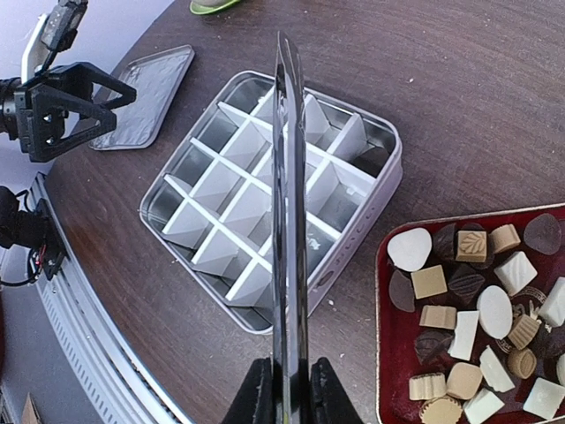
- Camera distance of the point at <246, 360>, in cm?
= 24.4
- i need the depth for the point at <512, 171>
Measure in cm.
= 20.9
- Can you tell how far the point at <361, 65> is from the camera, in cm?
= 29.8
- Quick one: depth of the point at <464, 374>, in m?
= 0.167
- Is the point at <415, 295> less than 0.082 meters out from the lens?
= no
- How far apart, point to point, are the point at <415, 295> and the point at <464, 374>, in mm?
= 74
